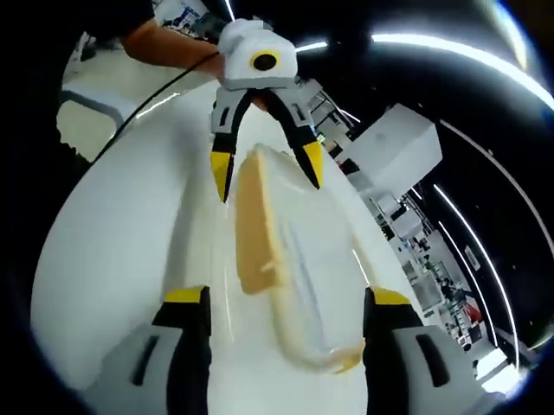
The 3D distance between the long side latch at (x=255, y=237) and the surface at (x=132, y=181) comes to 14.0 centimetres.
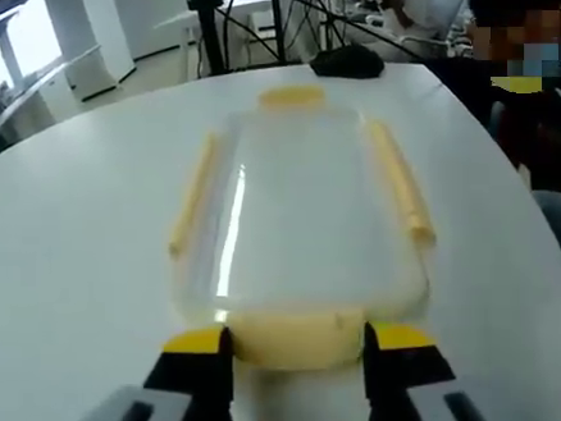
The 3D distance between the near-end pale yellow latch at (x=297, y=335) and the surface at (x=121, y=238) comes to 14.9 centimetres.
